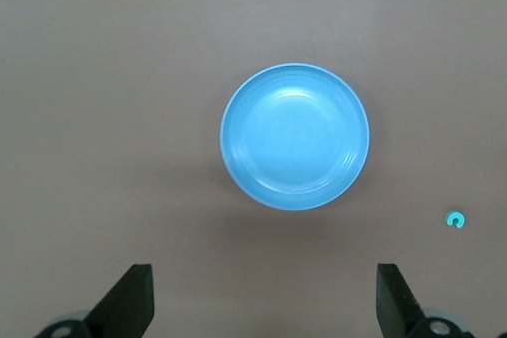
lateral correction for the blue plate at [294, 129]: right
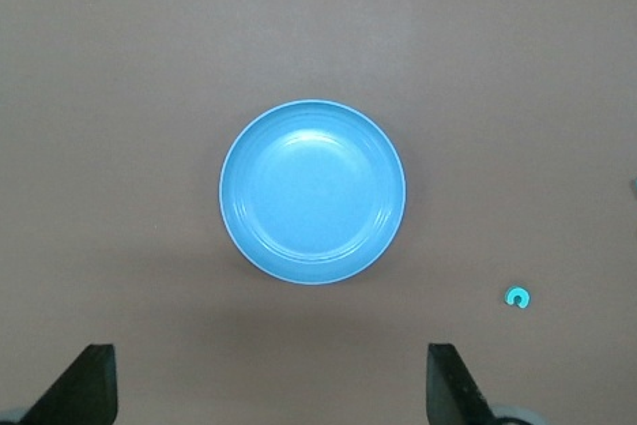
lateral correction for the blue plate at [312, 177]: right
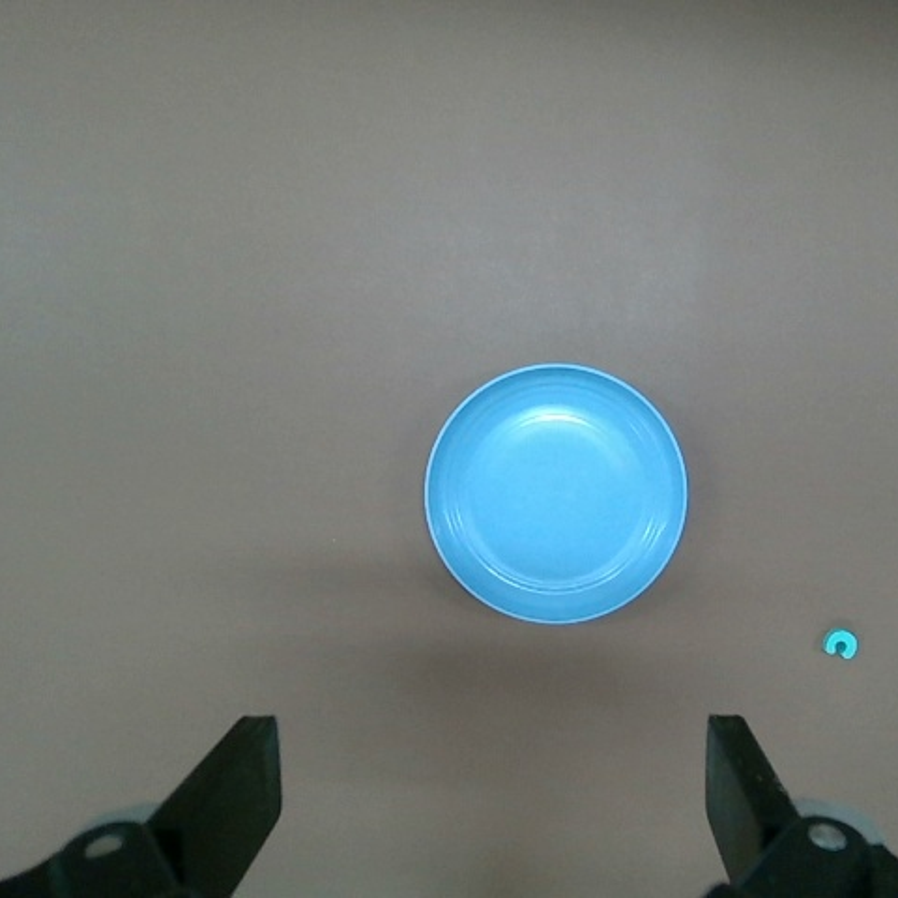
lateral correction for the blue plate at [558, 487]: right
